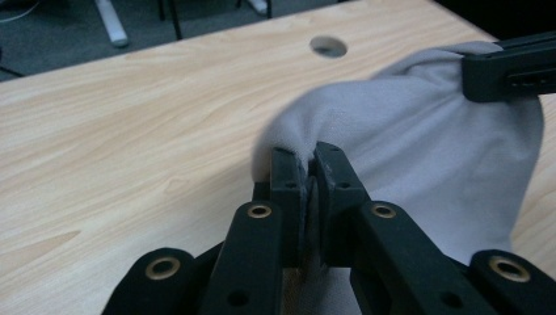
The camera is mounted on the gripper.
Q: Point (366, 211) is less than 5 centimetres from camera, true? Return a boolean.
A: False
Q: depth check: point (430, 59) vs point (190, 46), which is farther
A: Point (190, 46).
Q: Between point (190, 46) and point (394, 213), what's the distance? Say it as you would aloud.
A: Thirty-four centimetres.
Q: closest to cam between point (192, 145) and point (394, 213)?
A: Point (394, 213).
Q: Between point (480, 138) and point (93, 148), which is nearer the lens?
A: Point (480, 138).
